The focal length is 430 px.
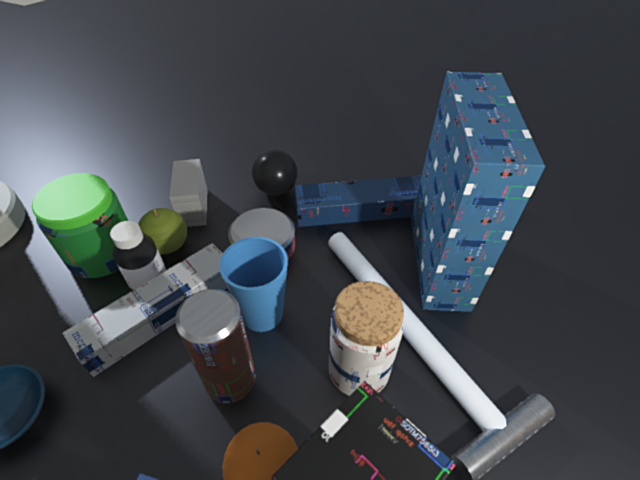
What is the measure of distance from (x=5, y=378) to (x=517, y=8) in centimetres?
131.8

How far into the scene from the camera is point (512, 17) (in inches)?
42.98

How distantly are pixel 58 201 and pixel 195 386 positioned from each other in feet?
0.85

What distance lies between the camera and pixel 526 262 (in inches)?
22.35

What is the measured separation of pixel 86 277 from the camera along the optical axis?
1.759 ft

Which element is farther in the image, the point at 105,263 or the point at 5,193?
the point at 5,193

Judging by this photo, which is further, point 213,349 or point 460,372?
point 460,372

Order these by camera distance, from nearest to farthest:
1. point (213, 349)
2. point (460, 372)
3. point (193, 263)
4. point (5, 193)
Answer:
point (213, 349), point (460, 372), point (193, 263), point (5, 193)

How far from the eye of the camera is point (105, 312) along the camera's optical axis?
1.534 ft

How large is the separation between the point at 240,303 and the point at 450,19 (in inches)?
38.33

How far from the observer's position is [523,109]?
2.660 ft

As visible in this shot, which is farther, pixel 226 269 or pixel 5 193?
pixel 5 193

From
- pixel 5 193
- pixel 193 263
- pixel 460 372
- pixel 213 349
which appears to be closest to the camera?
pixel 213 349

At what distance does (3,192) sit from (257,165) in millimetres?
351

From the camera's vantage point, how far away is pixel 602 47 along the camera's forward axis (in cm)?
98.5

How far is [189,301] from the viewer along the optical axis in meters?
0.36

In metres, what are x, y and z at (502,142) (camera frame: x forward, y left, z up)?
(0.371, -0.157, 0.084)

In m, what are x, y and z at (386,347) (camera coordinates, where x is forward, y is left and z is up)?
(0.370, -0.057, -0.092)

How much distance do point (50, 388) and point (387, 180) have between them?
478 millimetres

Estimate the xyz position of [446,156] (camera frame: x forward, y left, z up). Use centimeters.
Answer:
(44.0, -12.9, 8.5)

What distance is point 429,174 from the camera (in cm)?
51.4

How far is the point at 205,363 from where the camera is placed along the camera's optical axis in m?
0.37

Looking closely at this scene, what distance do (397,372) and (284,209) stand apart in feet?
0.93
